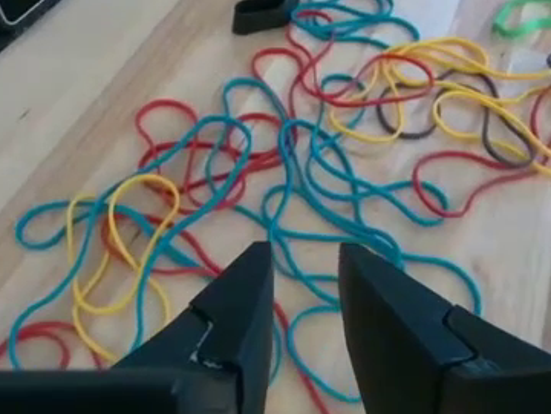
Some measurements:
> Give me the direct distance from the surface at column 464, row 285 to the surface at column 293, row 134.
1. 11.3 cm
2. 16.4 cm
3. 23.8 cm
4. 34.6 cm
1
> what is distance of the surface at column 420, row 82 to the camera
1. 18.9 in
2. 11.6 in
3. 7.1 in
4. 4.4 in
2
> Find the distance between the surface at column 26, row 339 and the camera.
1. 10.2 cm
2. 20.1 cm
2
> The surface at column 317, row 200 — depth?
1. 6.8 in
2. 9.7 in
2
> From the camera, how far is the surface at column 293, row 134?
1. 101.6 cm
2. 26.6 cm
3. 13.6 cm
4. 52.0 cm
2
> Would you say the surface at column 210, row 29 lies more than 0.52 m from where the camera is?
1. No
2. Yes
1
